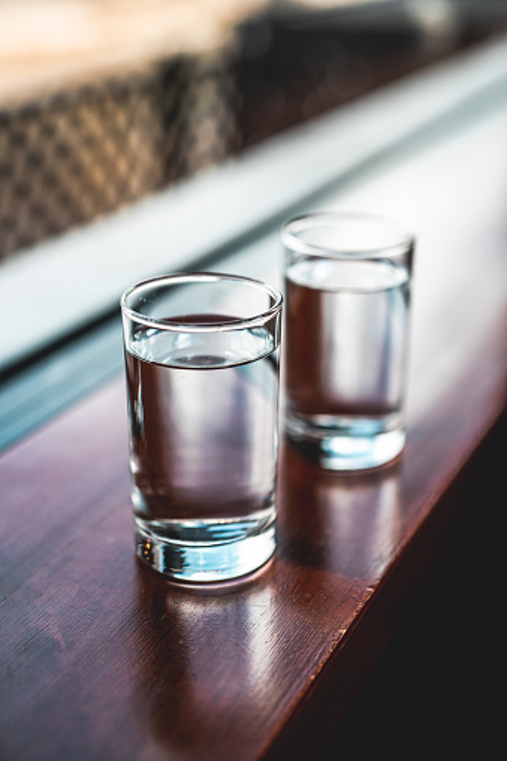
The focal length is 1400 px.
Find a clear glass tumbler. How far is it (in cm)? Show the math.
Location: (202, 422)
Edges: (202, 272), (205, 580)
Apparent span = √((205 - 202)² + (580 - 272)²) = 308 px
Real span ≈ 11.1 cm
Depth = focal length · real span / apparent span = 1400 · 11.1 / 308 = 50.5 cm
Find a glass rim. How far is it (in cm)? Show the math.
Location: (204, 326)
Edges: (120, 302), (281, 304)
Apparent span = √((281 - 120)² + (304 - 302)²) = 161 px
Real span ≈ 5.7 cm
Depth = focal length · real span / apparent span = 1400 · 5.7 / 161 = 49.6 cm
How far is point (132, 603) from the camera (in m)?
0.505
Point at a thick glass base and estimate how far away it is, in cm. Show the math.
Location: (207, 546)
Edges: (136, 549), (274, 543)
Apparent span = √((274 - 136)² + (549 - 543)²) = 138 px
Real span ≈ 5.0 cm
Depth = focal length · real span / apparent span = 1400 · 5.0 / 138 = 50.7 cm
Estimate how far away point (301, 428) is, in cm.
60.0
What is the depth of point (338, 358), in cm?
58.3
